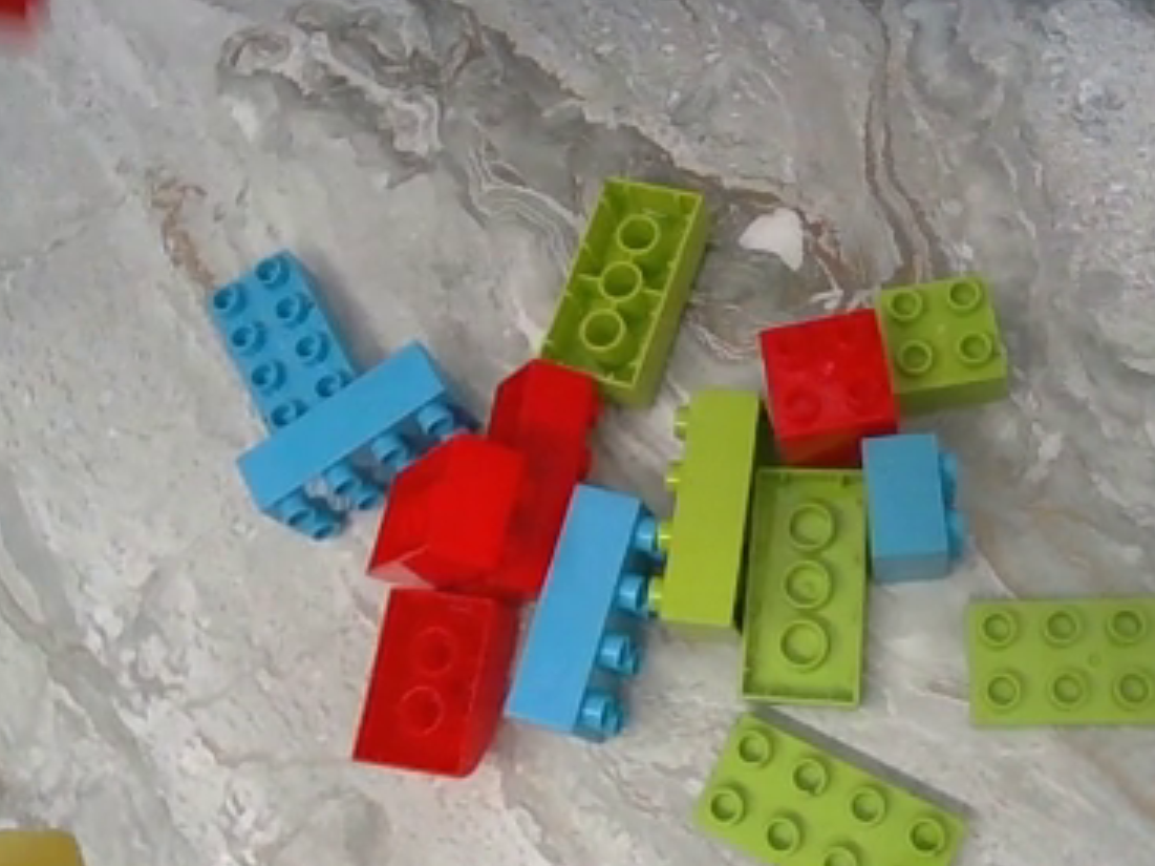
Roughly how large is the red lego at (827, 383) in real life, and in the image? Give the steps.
Actual size ≈ 3.9 cm
Edge pixels: (815, 322), (845, 463)
Apparent size = √((845 - 815)² + (463 - 322)²) = 144 px
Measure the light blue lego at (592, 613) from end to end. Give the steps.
Actual size ≈ 6.3 cm
Edge pixels: (559, 732), (625, 495)
Apparent size = √((625 - 559)² + (732 - 495)²) = 246 px
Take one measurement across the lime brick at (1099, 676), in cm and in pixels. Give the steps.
Actual size ≈ 3.1 cm
Edge pixels: (1098, 600), (1100, 723)
Apparent size = √((1100 - 1098)² + (723 - 600)²) = 123 px
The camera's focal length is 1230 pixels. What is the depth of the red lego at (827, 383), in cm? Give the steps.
Depth = focal length · actual size / apparent size = 1230 · 3.9 / 144 = 33.3 cm
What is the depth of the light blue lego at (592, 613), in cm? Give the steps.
Depth = focal length · actual size / apparent size = 1230 · 6.3 / 246 = 31.5 cm
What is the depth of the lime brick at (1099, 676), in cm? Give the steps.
Depth = focal length · actual size / apparent size = 1230 · 3.1 / 123 = 31.0 cm
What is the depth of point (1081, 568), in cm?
33.0
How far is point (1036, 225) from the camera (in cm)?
36.7
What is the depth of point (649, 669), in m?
0.343
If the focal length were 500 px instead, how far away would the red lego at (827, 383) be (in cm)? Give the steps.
Depth = focal length · actual size / apparent size = 500 · 3.9 / 144 = 13.5 cm
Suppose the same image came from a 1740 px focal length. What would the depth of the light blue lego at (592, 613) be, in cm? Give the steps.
Depth = focal length · actual size / apparent size = 1740 · 6.3 / 246 = 44.6 cm
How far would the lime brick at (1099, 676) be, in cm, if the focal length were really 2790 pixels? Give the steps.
Depth = focal length · actual size / apparent size = 2790 · 3.1 / 123 = 70.3 cm
